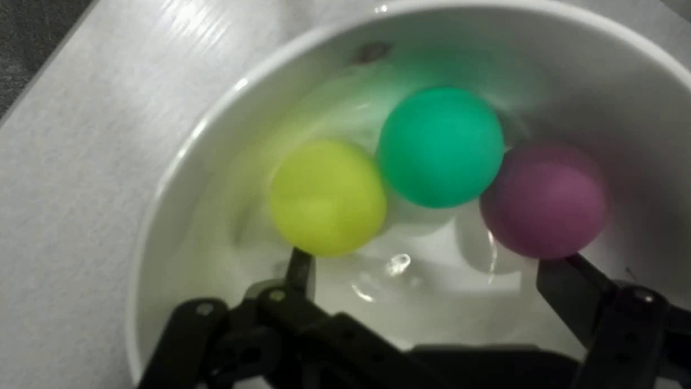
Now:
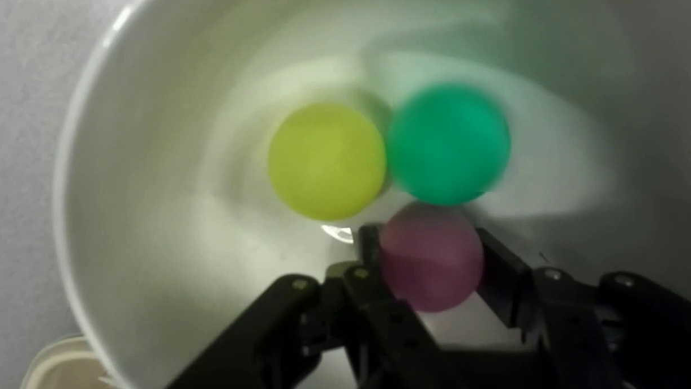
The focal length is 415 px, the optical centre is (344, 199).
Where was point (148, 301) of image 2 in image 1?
hidden
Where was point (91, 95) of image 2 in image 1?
[173, 190]
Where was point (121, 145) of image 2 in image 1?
[186, 230]
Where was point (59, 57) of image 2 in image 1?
[115, 145]
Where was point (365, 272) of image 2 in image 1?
on the gripper
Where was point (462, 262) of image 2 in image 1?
moved
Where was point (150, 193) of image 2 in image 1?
[202, 272]
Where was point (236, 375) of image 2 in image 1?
on the gripper
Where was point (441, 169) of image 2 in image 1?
moved
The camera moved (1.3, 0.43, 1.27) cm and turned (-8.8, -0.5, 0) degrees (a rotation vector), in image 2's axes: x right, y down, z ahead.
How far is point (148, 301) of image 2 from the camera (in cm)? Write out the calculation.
In image 1: hidden, so can't triangulate
Depth by eye ≈ 12.4 cm
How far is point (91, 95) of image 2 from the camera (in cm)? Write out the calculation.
In image 1: (173, 190)
Lens distortion: small
With the camera's turn undone = (173, 190) rotated by (8.8, 0.5, 0) degrees = (175, 126)
Disparity in x = 175 - 91 = 84 px
Pixels from centre = 175 - 344 = -169 px
Depth = (focal length · move right - pixels from centre · move ahead) / disparity = (415 · 1.3 - (-169) · 1.27) / 84 = (539.5 - (-214.63)) / 84 = 754.13 / 84 = 9.0 cm
